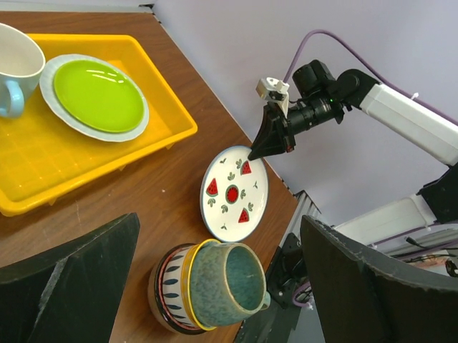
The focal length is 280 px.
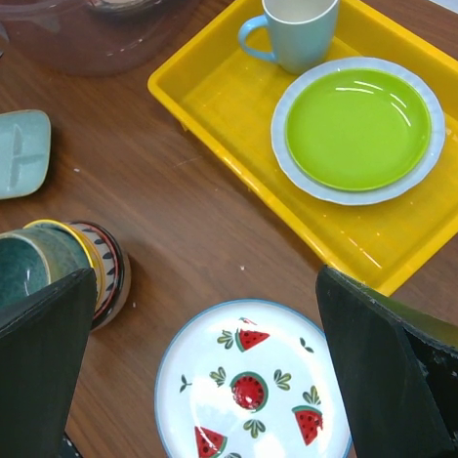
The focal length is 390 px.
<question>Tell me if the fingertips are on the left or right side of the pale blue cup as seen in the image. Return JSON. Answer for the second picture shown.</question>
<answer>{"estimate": "left"}</answer>
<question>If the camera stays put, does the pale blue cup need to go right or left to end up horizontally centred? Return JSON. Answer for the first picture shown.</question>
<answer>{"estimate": "right"}</answer>
